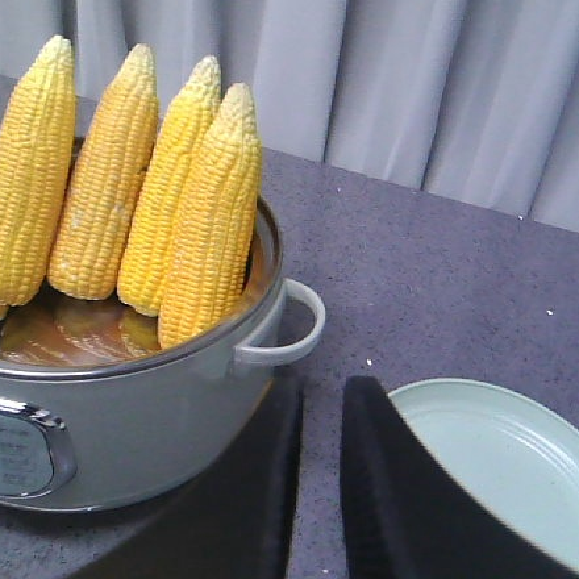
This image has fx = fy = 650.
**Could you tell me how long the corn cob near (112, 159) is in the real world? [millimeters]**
I'd put the corn cob near (112, 159) at 178 millimeters.

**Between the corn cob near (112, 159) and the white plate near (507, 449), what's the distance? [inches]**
Close to 13.4 inches.

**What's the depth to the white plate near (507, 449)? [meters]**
The depth is 0.467 meters.

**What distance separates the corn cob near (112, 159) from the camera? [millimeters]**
Looks like 438 millimeters.

